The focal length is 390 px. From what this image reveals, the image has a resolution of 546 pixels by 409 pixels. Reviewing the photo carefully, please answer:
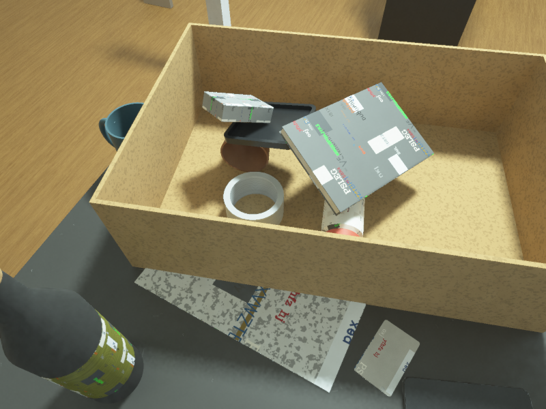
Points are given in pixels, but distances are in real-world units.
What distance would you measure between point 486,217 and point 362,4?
2.377 m

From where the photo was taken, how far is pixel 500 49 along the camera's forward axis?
227.2 centimetres

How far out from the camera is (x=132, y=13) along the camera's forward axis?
2.542 metres

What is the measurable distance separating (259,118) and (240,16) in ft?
7.151

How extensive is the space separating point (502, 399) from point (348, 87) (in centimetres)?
54.8

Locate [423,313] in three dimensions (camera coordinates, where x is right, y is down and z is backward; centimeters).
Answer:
(21.5, 15.6, -55.3)

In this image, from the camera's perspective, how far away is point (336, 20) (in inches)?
97.32

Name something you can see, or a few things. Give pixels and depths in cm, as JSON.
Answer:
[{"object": "book", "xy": [355, 146], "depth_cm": 59.2}, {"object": "card", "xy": [387, 357], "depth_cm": 51.8}, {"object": "box", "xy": [237, 108], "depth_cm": 58.7}]

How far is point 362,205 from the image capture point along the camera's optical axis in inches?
23.65

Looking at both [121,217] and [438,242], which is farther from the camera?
[438,242]

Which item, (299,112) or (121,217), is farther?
(299,112)

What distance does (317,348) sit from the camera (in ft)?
1.721

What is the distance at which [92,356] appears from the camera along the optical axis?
38.0 centimetres

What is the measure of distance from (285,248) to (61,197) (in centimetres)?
152.0

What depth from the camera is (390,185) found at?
2.245 feet

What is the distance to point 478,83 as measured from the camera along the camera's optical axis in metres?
0.681

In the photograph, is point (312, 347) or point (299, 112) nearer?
point (312, 347)

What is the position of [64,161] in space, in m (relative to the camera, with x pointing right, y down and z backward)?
(-0.962, -0.197, -1.789)
